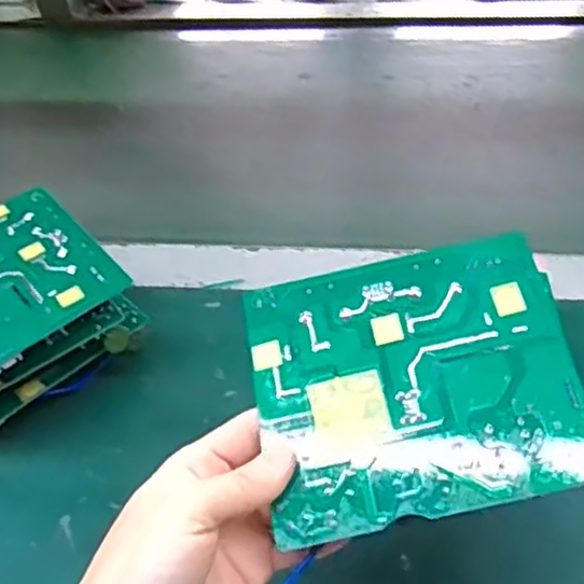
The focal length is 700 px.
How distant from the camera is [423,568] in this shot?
362mm

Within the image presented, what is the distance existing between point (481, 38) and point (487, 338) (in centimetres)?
57.0

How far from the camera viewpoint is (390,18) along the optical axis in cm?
82.1

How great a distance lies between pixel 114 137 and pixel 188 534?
0.539 metres

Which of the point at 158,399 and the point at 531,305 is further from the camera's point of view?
the point at 158,399

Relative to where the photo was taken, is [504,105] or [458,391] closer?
[458,391]

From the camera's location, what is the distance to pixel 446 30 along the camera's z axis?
78.5 centimetres

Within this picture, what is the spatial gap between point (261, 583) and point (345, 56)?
594 millimetres

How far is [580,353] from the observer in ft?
1.416

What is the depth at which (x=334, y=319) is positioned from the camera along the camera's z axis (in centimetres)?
31.3

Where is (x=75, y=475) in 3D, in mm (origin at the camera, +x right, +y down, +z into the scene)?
(-125, 107, 425)

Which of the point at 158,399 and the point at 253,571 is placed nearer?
the point at 253,571

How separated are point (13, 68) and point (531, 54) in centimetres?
61.9

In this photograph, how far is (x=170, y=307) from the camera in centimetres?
50.1

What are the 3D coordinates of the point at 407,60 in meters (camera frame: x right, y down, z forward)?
(0.124, -0.247, 0.738)

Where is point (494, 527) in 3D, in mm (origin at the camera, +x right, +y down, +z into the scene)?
(108, 125, 371)

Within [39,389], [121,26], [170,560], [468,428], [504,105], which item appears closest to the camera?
[170,560]

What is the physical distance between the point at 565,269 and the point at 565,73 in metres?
0.308

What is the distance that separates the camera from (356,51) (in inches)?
29.84

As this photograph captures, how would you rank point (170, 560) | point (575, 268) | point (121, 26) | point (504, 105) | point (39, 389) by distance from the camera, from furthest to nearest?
1. point (121, 26)
2. point (504, 105)
3. point (575, 268)
4. point (39, 389)
5. point (170, 560)

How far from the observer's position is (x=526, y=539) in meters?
0.365

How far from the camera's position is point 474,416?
280mm

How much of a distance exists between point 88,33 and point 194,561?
0.787 metres
